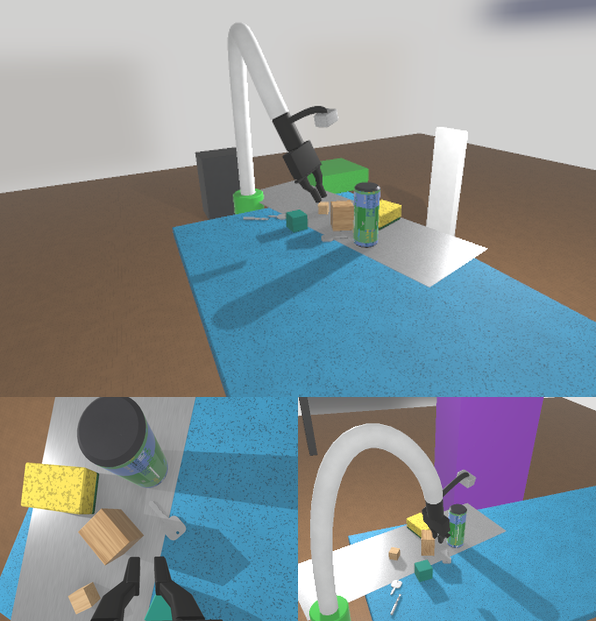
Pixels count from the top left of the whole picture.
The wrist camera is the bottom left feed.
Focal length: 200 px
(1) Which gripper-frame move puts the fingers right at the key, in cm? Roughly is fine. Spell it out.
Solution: three centimetres to the right, then zero centimetres up, then eight centimetres forward
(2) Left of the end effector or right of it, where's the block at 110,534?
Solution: left
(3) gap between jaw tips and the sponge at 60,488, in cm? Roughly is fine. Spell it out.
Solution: sixteen centimetres
